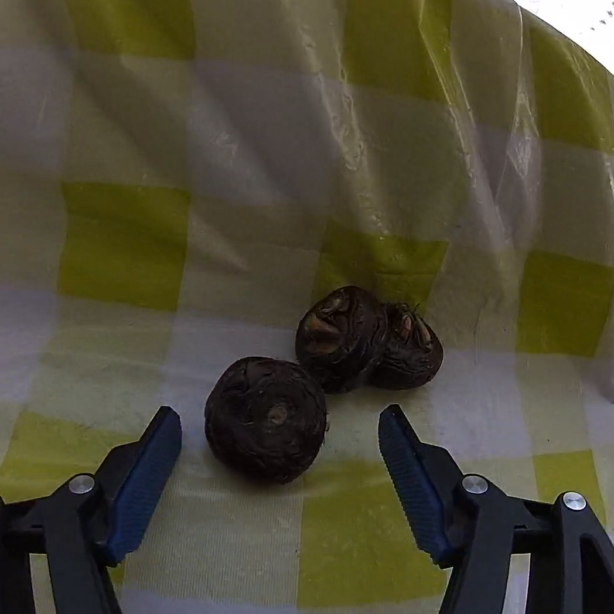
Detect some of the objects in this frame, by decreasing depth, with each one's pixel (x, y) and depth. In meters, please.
dark brown dried bulb: [413, 354]; 0.137 m
dark brown dried bulb: [340, 340]; 0.126 m
dark brown dried bulb: [265, 418]; 0.108 m

